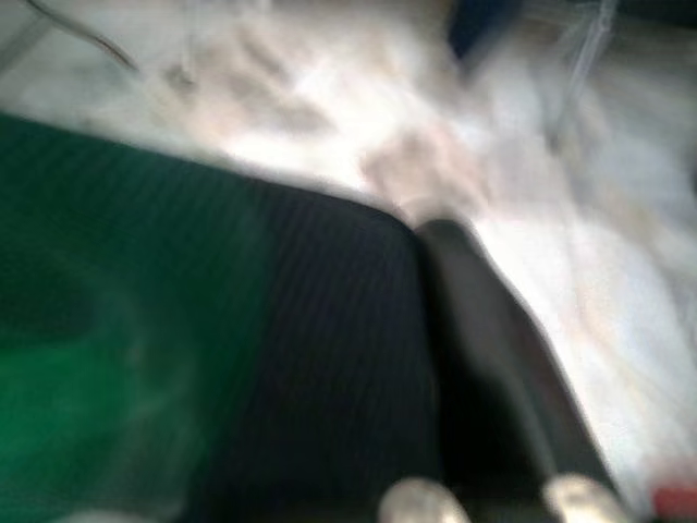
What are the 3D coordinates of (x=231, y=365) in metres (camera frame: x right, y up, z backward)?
(-0.017, -0.016, -0.062)

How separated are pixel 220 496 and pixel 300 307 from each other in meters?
0.027

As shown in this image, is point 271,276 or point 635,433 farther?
point 635,433

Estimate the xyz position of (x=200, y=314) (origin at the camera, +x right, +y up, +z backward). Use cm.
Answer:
(-2.2, -0.9, -6.4)

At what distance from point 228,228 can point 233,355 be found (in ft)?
0.066

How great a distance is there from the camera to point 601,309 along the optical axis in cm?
96.9

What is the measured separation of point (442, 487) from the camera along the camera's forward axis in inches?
2.50

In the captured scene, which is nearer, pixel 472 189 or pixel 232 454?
pixel 232 454

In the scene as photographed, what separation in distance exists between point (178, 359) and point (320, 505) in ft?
0.088

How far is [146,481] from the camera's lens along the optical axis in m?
0.052

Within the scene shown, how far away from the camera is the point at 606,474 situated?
0.062 metres

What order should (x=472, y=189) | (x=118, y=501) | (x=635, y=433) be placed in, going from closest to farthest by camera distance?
(x=118, y=501) → (x=635, y=433) → (x=472, y=189)

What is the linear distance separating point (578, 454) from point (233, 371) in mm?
50

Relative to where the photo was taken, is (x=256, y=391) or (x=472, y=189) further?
(x=472, y=189)

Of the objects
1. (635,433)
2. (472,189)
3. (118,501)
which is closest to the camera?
(118,501)

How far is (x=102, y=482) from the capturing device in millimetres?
50

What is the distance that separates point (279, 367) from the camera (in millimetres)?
63

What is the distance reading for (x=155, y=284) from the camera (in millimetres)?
63

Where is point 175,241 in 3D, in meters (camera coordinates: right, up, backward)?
(-0.026, 0.002, -0.066)

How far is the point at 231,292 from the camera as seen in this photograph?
0.217ft

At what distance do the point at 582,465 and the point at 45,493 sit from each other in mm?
67

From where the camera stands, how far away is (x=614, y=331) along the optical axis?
946 millimetres

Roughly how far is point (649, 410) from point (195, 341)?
105.9 cm
